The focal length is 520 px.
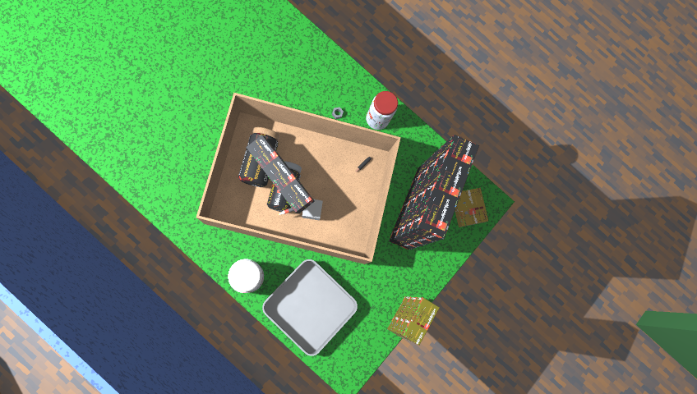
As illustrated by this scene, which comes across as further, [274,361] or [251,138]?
[274,361]

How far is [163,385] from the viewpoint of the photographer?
47.11 inches

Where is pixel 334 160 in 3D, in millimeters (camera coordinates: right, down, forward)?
(-34, -93, 1320)

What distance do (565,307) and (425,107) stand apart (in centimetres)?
103.7

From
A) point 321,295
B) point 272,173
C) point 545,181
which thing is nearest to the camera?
point 272,173

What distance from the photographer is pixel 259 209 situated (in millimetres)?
1277

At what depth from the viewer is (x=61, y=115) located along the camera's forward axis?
49.79 inches

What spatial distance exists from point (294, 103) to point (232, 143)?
190mm

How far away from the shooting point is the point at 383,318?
1.269 meters

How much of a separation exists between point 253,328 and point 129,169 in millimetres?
980

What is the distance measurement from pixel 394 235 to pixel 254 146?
15.34 inches

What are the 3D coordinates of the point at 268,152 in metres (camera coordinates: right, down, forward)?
(-0.183, -0.102, 1.189)

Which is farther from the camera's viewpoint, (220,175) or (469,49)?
(469,49)

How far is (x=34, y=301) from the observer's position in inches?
40.71

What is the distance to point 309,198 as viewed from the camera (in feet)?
3.831

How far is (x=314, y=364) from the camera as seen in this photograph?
4.042 ft

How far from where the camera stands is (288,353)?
6.669 feet

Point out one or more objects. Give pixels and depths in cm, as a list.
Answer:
- box [434,194]: 102.1 cm
- tray [310,307]: 125.0 cm
- jar [381,110]: 122.7 cm
